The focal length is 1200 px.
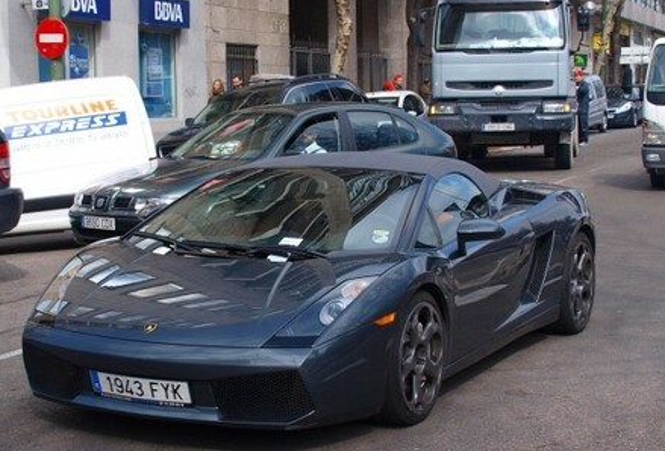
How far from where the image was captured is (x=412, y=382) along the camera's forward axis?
19.9 ft

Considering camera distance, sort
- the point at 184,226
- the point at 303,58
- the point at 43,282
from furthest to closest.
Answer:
the point at 303,58
the point at 43,282
the point at 184,226

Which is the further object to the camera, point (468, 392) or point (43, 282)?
point (43, 282)

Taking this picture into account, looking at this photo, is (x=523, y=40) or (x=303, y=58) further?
(x=303, y=58)

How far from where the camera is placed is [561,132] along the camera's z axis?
21.7 meters

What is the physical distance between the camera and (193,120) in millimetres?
18120

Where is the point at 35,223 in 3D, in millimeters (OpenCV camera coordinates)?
(-3209, -24, 12997)

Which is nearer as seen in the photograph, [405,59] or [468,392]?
[468,392]

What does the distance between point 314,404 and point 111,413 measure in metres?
1.06

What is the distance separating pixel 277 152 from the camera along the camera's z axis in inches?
477

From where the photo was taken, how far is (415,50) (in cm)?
2981

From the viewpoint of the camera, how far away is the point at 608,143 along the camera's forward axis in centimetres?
3405

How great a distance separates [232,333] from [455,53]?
53.2ft

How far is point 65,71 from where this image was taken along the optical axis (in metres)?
23.9

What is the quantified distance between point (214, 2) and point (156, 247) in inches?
904

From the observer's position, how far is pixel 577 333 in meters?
8.41

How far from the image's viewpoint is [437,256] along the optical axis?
6406 mm

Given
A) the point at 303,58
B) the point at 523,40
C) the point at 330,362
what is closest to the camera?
the point at 330,362

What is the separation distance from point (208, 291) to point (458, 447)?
1.43 metres

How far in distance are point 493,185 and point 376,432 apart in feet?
7.63

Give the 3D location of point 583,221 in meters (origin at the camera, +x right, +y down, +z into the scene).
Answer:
(1.80, -0.03, 8.51)

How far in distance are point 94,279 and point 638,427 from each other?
115 inches

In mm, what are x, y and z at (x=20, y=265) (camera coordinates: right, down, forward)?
(-3171, 409, 12216)
